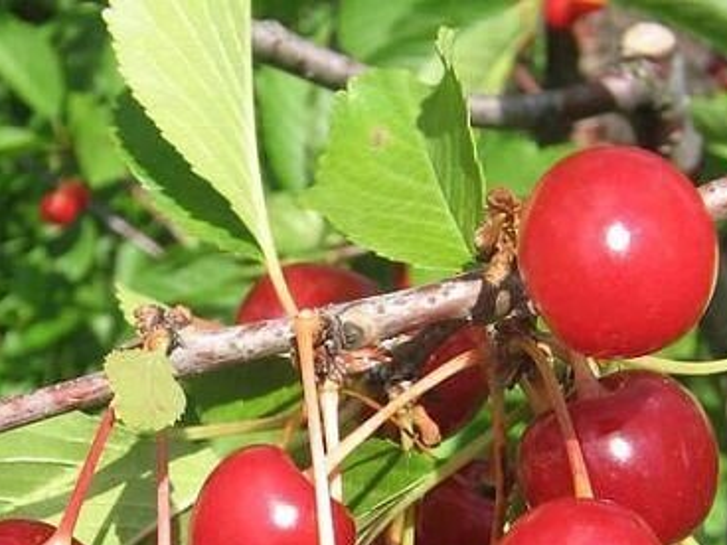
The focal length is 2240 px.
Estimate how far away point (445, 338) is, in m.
0.24
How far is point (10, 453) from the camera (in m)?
0.25
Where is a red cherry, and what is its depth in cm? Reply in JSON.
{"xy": [617, 251], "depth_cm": 20.1}
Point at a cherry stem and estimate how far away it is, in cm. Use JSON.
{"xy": [319, 463], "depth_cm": 21.1}
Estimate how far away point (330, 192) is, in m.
0.24
